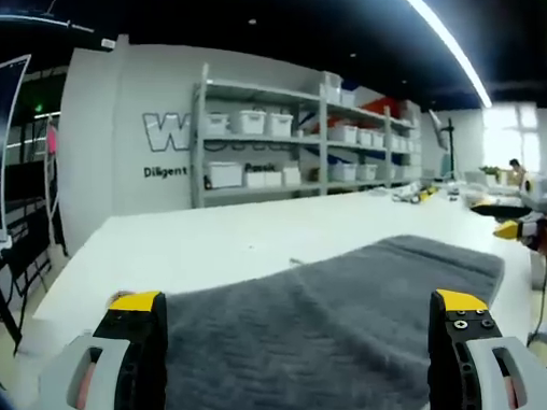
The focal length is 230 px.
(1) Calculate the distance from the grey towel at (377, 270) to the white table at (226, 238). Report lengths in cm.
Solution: About 40.0cm
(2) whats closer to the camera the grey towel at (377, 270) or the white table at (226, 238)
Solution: The grey towel
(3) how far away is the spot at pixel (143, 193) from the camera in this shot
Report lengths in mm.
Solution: About 2308mm
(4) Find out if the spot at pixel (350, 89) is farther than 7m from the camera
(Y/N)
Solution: N
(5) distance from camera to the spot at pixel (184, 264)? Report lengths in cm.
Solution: About 44.6cm
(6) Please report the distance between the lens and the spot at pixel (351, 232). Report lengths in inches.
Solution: About 24.9in
